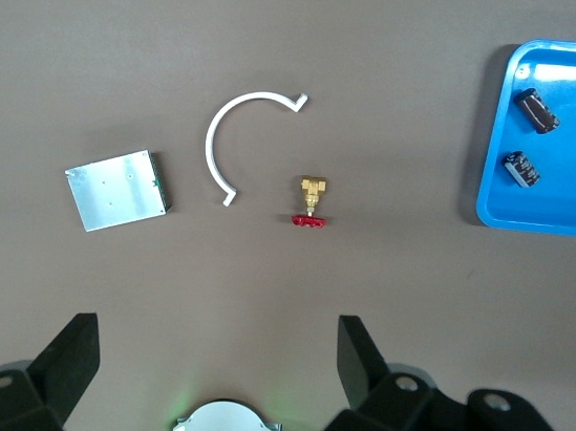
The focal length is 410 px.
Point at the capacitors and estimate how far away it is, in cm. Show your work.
Pixel: (537, 109)
Opposite edges: (524, 92), (551, 130)
Size in the image = sqrt((551 - 524)^2 + (130 - 92)^2) = 47 px
Physical size ≈ 6.4 cm
Depth = focal length * physical size / size in the image = 410 * 6.4 / 47 = 55.8 cm
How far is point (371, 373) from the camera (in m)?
0.114
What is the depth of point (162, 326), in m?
0.688
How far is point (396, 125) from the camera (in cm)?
59.6
